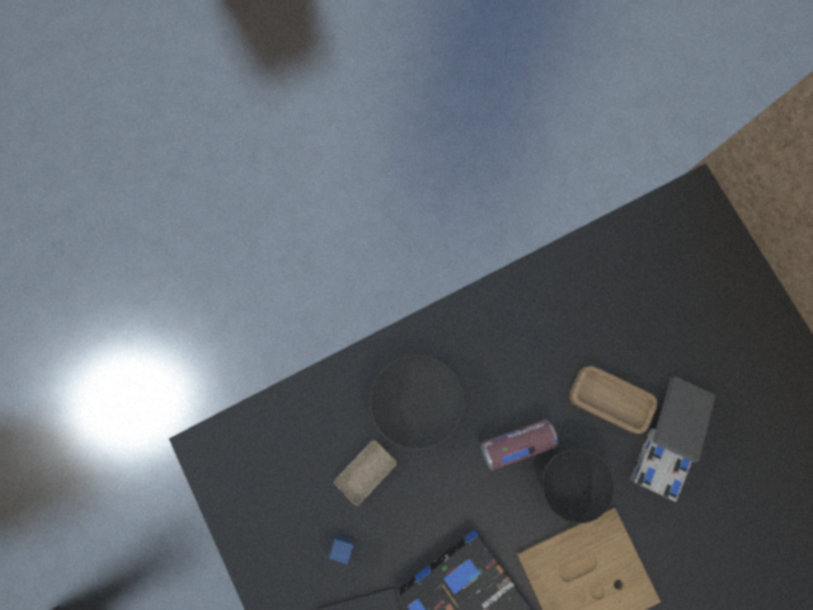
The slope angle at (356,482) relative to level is 0 degrees.
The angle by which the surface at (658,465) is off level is 0 degrees.
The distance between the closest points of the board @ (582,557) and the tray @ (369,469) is 27.3 cm.
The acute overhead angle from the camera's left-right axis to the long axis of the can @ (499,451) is 19 degrees.
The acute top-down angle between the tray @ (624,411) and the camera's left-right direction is 26 degrees.
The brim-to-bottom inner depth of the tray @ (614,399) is 1.5 cm.
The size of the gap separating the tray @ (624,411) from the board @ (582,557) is 14.2 cm.
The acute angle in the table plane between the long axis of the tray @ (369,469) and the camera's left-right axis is 46 degrees.
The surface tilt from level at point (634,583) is 0 degrees.
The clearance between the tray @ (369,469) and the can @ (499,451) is 15.9 cm.
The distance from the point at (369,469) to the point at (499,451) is 24.6 cm.
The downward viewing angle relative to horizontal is 81 degrees.
